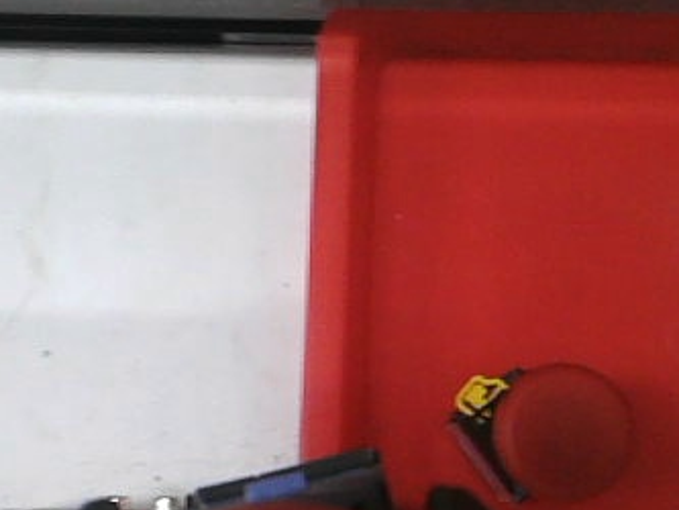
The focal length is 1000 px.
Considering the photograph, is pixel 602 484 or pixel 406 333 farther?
pixel 406 333

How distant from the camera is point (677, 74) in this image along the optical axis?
380 mm

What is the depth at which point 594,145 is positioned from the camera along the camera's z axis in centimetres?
38.3

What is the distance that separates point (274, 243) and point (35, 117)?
105 millimetres

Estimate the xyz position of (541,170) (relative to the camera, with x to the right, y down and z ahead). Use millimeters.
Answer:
(75, -31, 380)

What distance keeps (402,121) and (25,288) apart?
155mm

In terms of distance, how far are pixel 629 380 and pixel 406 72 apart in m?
0.14

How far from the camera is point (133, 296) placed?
36.6cm

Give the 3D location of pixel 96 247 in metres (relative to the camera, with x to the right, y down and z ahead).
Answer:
(-0.091, -0.003, 0.370)

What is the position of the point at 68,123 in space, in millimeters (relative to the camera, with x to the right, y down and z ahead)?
(-104, -51, 382)

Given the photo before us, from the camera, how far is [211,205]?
0.38 m

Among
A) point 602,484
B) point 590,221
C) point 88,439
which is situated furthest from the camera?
point 590,221

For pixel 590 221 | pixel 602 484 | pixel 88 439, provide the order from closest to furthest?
pixel 602 484, pixel 88 439, pixel 590 221

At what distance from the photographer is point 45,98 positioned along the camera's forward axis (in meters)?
0.38

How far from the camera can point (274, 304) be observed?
0.37 meters

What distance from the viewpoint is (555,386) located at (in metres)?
0.28

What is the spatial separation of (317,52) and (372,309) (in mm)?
103

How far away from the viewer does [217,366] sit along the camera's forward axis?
1.182 ft

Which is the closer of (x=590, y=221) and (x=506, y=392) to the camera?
(x=506, y=392)

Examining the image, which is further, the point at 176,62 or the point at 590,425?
the point at 176,62

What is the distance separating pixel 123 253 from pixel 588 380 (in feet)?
0.58

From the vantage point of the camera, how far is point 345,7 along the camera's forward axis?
1.064ft

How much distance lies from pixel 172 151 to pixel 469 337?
0.433ft
